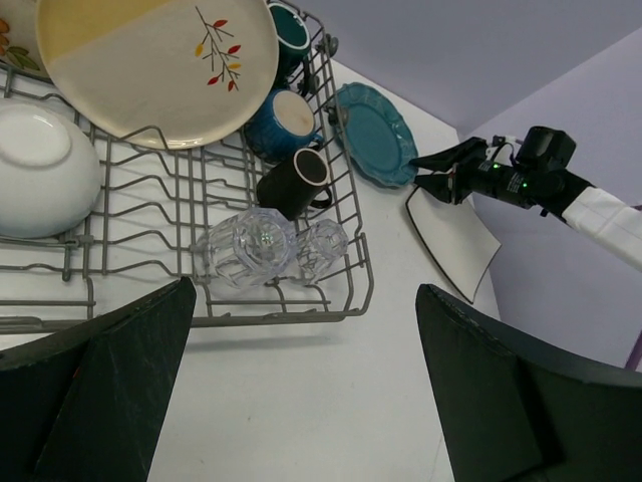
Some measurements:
1. At what distance from the camera does the spot at (492, 256) appear? Use inches. Tell me briefly.
Estimated at 30.9 inches.
2. Give me the depth of the spot at (309, 434). Use inches. Tell me briefly.
17.2 inches or so.
3. If I drew a straight line from the spot at (208, 367) to the spot at (578, 156), how long would it be? Use inches. Tell me briefly.
It's about 30.0 inches.
4. I want to know how far the spot at (578, 156) is from the camera. Use inches. Tell me briefly.
The depth is 29.4 inches.
5. Am I right that the spot at (286, 191) is closer to the camera than the spot at (208, 367), or not?
no
6. What's the depth to the spot at (529, 241)? Use inches. Tell me briefly.
Around 31.3 inches.
7. From where this photo was taken, how far away is the spot at (184, 190)? Use inches. Tell me briefly.
17.5 inches from the camera.
